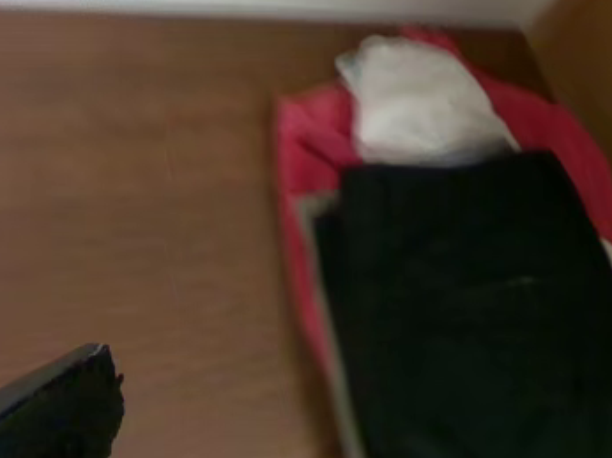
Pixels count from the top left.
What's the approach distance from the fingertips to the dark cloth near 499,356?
8.6 in.
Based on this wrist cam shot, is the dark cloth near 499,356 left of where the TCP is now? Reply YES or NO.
NO.
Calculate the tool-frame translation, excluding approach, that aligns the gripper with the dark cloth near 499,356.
Right 2.9 in / down 7.8 in.
